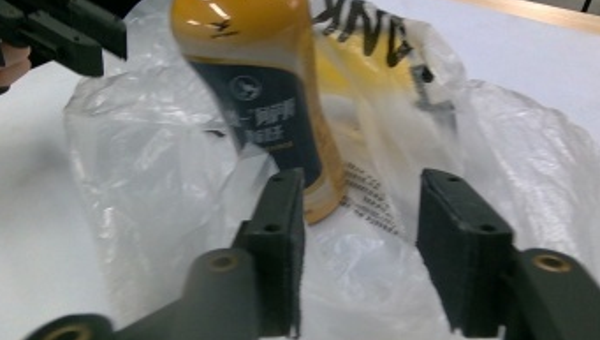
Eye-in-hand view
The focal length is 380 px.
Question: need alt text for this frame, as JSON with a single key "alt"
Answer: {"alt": "Wrist camera view of an orange bottle with a dark label in a clear plastic bag, with black gripper jaws in the foreground"}

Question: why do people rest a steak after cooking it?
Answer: Resting lets the juices settle back into the meat, so less runs out when you cut it.

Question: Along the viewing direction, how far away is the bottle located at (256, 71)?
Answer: about 153 millimetres

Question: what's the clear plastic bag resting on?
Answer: It's resting on a white tabletop.

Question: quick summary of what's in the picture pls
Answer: A black gripper faces a crinkled clear plastic bag with an orange, dark-labelled bottle in it on a white surface, and part of another black gripper shows at the upper left.

